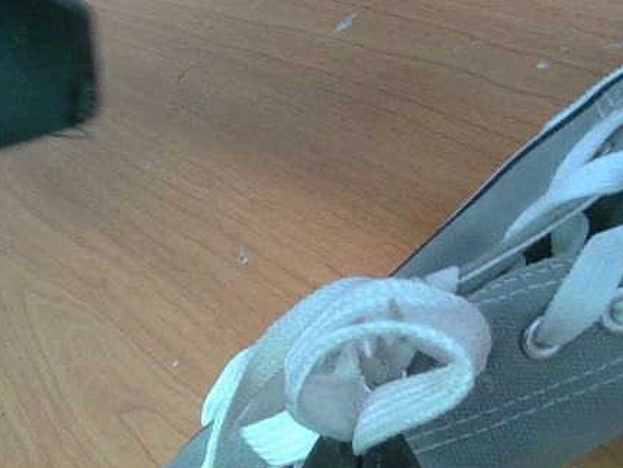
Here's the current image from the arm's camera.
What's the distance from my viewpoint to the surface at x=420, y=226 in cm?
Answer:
approx. 19.9 centimetres
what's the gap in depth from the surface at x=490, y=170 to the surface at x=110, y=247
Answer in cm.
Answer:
approx. 8.4 centimetres
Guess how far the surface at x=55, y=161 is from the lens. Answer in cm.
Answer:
approx. 33.7 centimetres
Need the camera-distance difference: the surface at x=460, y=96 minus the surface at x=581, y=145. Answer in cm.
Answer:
approx. 8.5 centimetres
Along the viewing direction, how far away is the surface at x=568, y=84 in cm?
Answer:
approx. 19.4 centimetres
